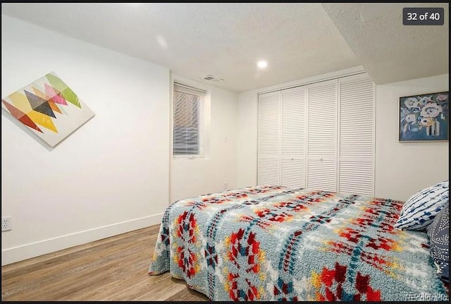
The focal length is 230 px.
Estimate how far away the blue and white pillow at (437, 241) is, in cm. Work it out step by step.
Edges: (447, 202), (447, 281)
Real size: about 33.3 cm
Apparent size = 281 - 202 = 79 px
Distance from the camera = focal length * real size / apparent size = 230 * 33.3 / 79 = 96.9 cm
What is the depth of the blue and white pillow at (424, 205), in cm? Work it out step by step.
Edges: (446, 180), (404, 230)
Real size: about 36.3 cm
Apparent size = sqrt((446 - 404)^2 + (230 - 180)^2) = 65 px
Distance from the camera = focal length * real size / apparent size = 230 * 36.3 / 65 = 128.4 cm
